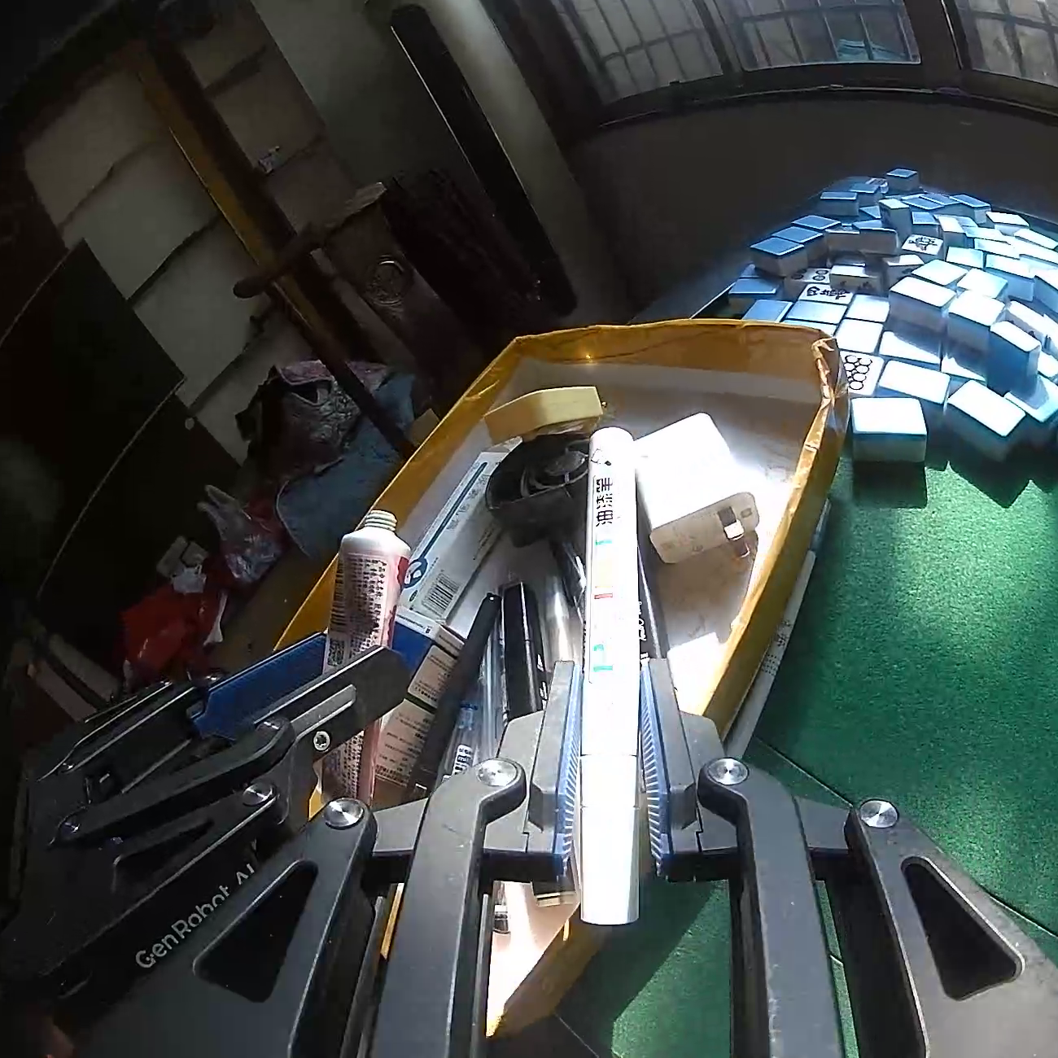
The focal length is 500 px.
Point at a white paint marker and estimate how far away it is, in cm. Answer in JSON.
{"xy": [612, 619], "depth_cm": 12.8}
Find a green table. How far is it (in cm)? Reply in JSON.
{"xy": [966, 652], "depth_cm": 16.3}
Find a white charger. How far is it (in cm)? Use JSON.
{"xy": [693, 489], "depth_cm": 20.3}
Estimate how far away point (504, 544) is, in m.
0.271
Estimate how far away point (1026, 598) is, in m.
0.161
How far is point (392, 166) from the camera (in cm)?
117.2
